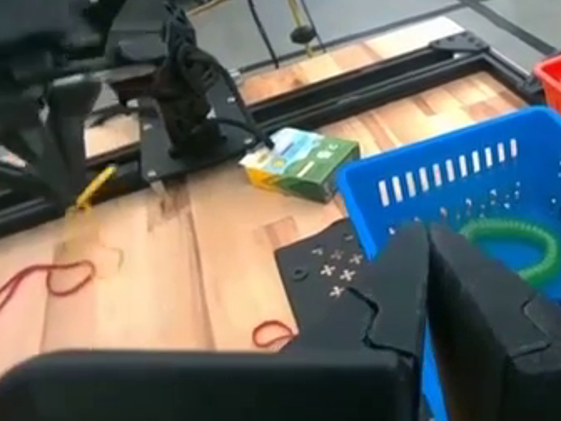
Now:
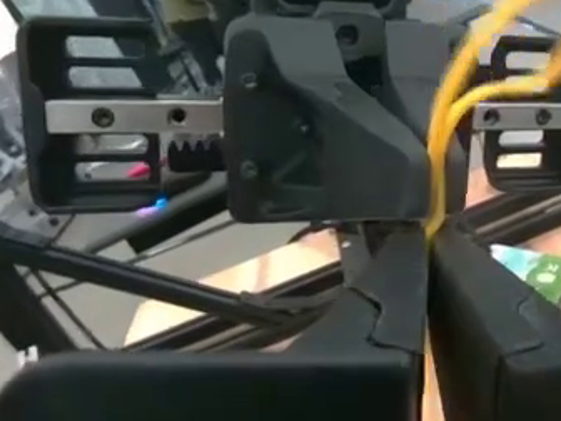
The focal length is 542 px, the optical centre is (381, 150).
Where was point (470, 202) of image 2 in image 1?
[272, 93]
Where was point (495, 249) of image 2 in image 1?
[287, 132]
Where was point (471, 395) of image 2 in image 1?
on the gripper
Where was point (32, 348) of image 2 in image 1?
out of view
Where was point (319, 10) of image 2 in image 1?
out of view
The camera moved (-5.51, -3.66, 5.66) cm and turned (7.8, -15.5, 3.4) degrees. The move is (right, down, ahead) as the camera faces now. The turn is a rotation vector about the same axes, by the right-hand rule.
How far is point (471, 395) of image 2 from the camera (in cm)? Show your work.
Match in image 1: it moves with the camera, so can't triangulate
Depth ≈ 7.1 cm
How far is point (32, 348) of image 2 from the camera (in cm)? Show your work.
Match in image 1: out of view, so can't triangulate
Depth ≈ 52.4 cm
